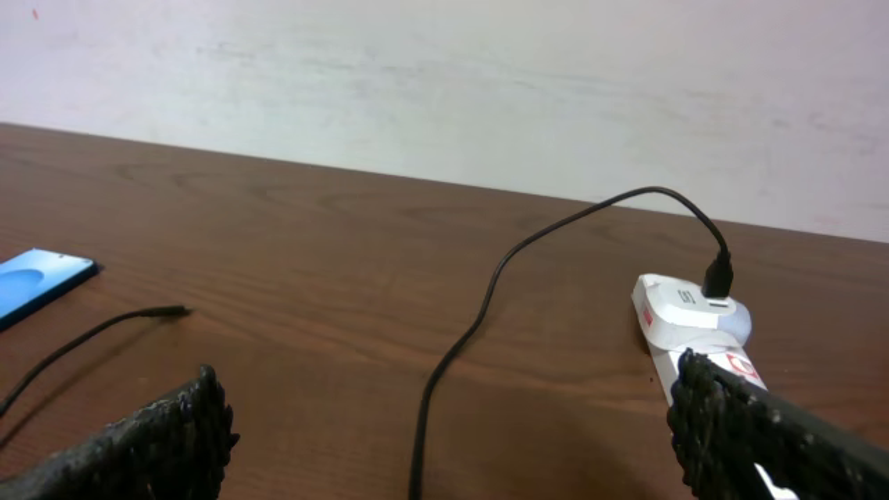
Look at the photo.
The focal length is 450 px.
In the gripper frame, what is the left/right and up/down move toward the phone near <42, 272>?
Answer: 34.0 cm to the left, then 10.6 cm down
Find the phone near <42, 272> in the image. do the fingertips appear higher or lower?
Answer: Lower
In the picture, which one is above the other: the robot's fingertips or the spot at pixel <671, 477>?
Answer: The robot's fingertips
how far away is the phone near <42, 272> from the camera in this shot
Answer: About 37.9 cm
